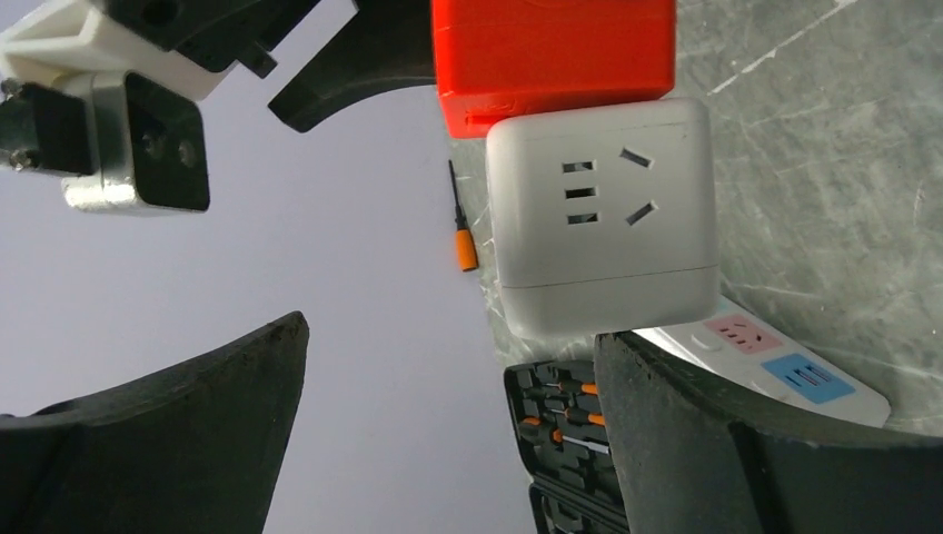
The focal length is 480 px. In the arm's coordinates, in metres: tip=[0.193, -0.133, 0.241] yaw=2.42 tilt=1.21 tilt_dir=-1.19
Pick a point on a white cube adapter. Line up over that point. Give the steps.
White cube adapter: pixel (601, 171)
Where the gripper would land: (903, 228)
Gap right in the image ≈ 0.025 m (as if seen from straight overhead; perspective puts the point's pixel left of the landing spot)
Gap up in the image ≈ 0.052 m
Image right, in the arm's axes = (cos(yaw), sin(yaw)) = (cos(2.42), sin(2.42)) = (-0.751, 0.661)
Image up, in the arm's axes = (-sin(yaw), cos(yaw)) = (-0.661, -0.751)
Move = gap right * image right + gap up * image up = 0.025 * (-0.751, 0.661) + 0.052 * (-0.661, -0.751) = (-0.053, -0.023) m
Goal = tip + move = (0.193, -0.133) + (-0.053, -0.023) = (0.140, -0.156) m
Distance to move = sqrt((-0.053)^2 + (-0.023)^2) = 0.058 m
Already lined up (within 0.02 m)? 0.058 >= 0.02, so no
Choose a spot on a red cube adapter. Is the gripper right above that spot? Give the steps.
Red cube adapter: pixel (535, 56)
Where the gripper would land: (903, 228)
Gap right in the image ≈ 0.009 m (as if seen from straight overhead; perspective puts the point's pixel left of the landing spot)
Gap up in the image ≈ 0.077 m
Image right, in the arm's axes = (cos(yaw), sin(yaw)) = (cos(2.42), sin(2.42)) = (-0.751, 0.661)
Image up, in the arm's axes = (-sin(yaw), cos(yaw)) = (-0.661, -0.751)
Move = gap right * image right + gap up * image up = 0.009 * (-0.751, 0.661) + 0.077 * (-0.661, -0.751) = (-0.058, -0.052) m
Goal = tip + move = (0.193, -0.133) + (-0.058, -0.052) = (0.135, -0.185) m
Distance to move = sqrt((-0.058)^2 + (-0.052)^2) = 0.078 m
Lined up (within 0.02 m)? 0.078 >= 0.02, so no
